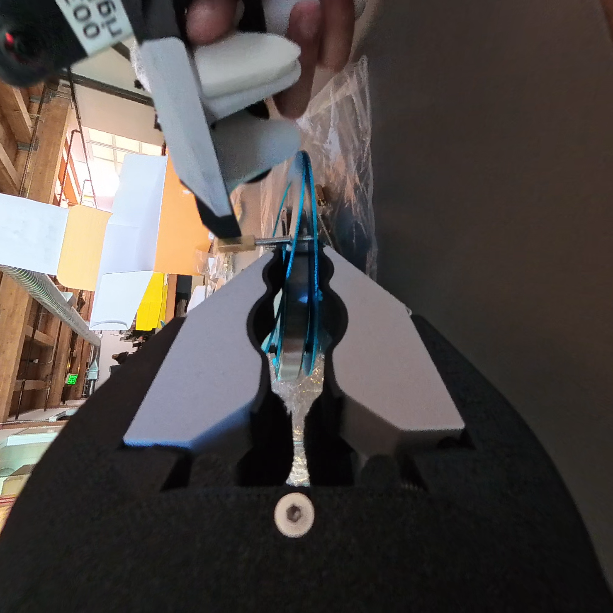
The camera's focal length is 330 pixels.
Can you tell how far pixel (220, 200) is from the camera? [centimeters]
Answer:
About 11.7 cm from the camera.
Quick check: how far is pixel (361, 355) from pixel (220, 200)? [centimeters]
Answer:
Best guess: 7.5 cm.
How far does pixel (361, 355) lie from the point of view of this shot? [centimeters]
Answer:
Looks like 8.4 cm.
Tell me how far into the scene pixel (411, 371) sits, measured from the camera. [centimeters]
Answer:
Estimated at 8.0 cm.
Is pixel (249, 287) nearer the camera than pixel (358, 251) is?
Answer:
Yep.
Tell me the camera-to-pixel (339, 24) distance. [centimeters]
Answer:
Looks like 16.1 cm.
